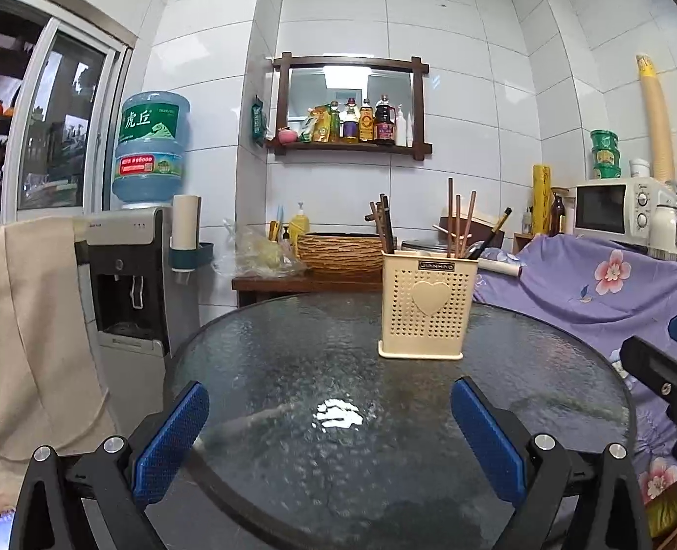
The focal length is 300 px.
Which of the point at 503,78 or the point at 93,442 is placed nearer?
the point at 93,442

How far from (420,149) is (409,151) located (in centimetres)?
5.5

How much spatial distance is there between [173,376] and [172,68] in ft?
4.16

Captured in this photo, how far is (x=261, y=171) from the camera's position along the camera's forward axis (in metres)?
1.31

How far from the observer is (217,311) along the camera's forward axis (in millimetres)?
1089

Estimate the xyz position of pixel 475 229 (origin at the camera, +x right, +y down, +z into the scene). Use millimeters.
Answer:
(577, -199, 1168)

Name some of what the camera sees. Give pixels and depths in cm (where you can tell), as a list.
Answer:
- cream utensil holder (422,305): 42.0 cm
- round glass table (283,454)

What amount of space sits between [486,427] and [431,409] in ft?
0.85

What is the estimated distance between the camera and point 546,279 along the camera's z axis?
2.970 feet

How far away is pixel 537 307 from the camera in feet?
2.76

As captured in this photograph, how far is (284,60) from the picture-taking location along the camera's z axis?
4.066 feet

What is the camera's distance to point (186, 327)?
0.98 metres

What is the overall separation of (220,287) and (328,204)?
65.0cm

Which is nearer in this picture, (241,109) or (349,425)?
(349,425)

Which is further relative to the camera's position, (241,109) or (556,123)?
(556,123)

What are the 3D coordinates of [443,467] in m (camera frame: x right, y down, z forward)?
(0.095, 0.169, 0.215)

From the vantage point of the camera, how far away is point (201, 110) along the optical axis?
94.7 cm

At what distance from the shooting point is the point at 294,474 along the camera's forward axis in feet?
0.69
